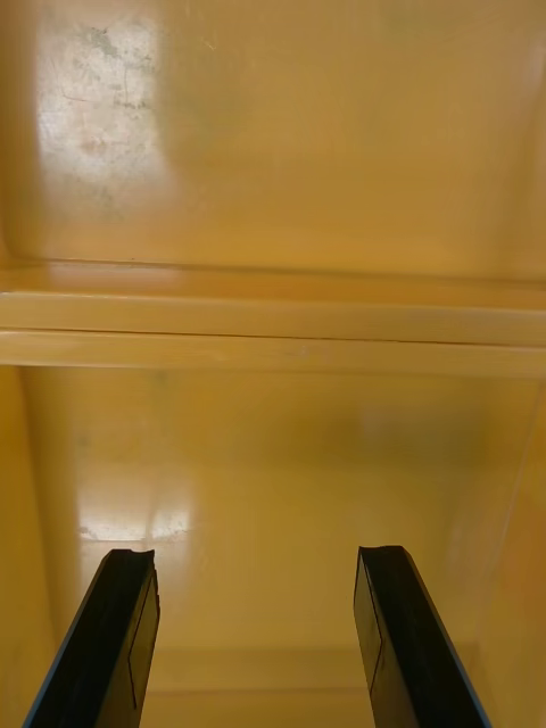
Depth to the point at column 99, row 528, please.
Close to 28 centimeters.

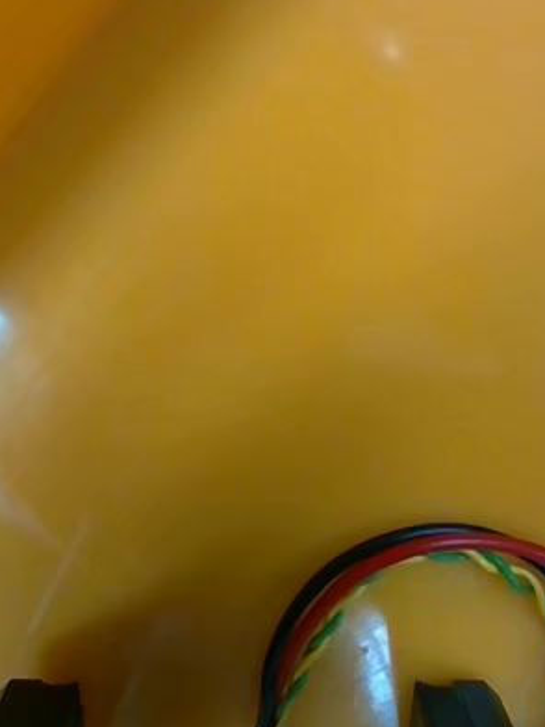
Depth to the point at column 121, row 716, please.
Close to 10 centimeters.

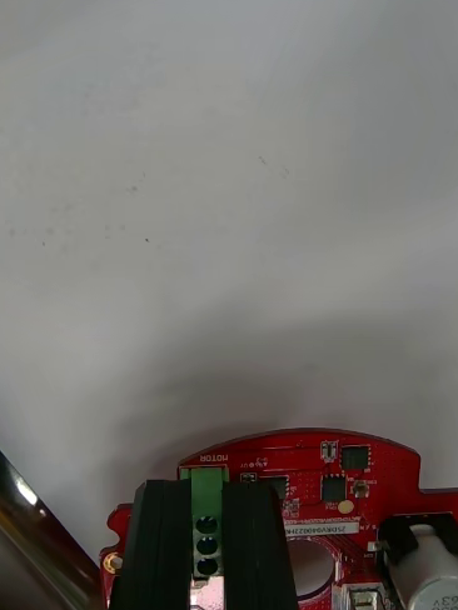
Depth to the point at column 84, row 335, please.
Close to 11 centimeters.

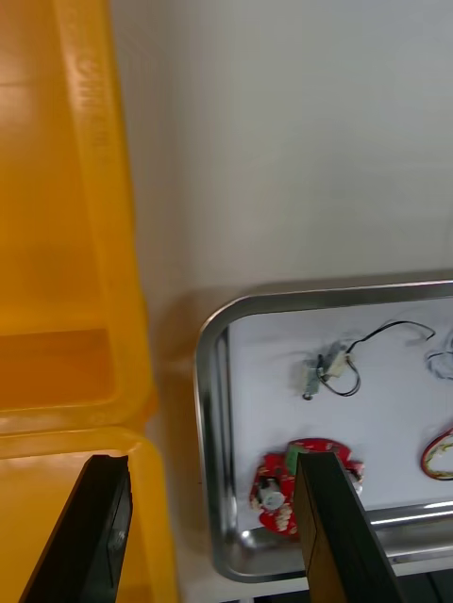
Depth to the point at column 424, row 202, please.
Close to 22 centimeters.

